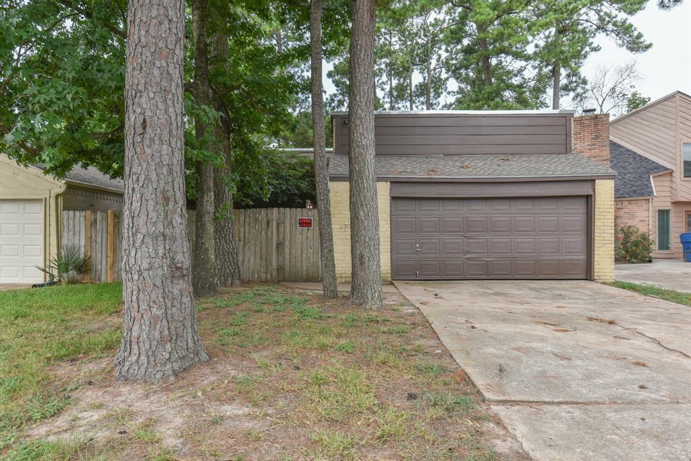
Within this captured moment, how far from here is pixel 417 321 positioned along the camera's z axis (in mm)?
5277

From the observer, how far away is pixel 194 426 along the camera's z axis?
2.60 m

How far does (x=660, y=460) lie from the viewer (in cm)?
222

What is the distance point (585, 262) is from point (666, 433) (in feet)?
27.2

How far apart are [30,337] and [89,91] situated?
10.3 ft

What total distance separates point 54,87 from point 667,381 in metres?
6.96

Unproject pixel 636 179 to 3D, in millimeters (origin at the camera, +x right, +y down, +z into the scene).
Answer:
(11256, -1982, 15625)

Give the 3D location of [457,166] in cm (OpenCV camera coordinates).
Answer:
(284, -163, 1028)

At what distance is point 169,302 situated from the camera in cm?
336

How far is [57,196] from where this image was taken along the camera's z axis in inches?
380

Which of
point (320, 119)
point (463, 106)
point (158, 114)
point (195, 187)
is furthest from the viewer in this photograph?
point (463, 106)

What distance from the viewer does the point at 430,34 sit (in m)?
24.5

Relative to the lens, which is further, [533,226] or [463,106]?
[463,106]

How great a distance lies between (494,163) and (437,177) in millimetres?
2050

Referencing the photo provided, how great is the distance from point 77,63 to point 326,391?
505 cm

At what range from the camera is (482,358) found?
3.87 m

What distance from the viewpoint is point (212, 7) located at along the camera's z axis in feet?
25.0

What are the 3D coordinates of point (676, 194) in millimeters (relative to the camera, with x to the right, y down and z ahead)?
(12840, -1414, 15680)

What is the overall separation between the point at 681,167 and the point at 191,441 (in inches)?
776

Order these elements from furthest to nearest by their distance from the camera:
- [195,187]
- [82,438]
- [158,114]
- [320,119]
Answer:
[195,187] > [320,119] > [158,114] > [82,438]

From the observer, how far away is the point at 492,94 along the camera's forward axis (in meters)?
22.5

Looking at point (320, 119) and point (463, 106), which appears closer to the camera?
point (320, 119)

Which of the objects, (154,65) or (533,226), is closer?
(154,65)
